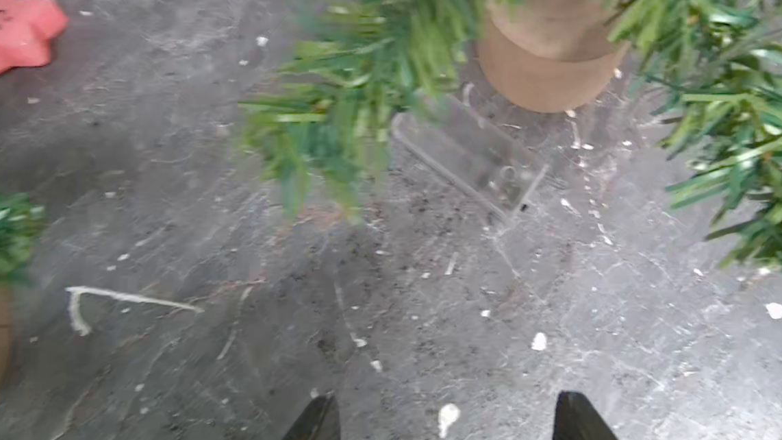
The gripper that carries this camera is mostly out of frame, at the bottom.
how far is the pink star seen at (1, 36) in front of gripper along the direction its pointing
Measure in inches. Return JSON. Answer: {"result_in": 7.9}
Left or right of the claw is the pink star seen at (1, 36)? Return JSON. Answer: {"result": "left"}
